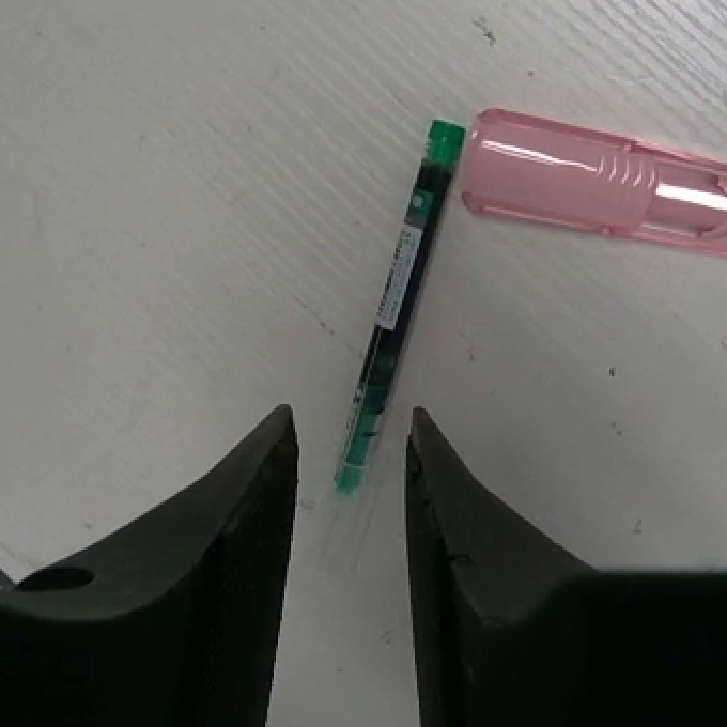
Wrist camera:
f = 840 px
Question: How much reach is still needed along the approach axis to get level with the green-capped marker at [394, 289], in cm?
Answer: 7.6 cm

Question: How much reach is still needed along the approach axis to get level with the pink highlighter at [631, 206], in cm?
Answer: 7.7 cm

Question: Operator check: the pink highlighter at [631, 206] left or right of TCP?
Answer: Right

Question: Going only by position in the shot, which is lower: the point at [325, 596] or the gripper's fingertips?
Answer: The point at [325, 596]

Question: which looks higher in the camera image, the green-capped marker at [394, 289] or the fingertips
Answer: The green-capped marker at [394, 289]

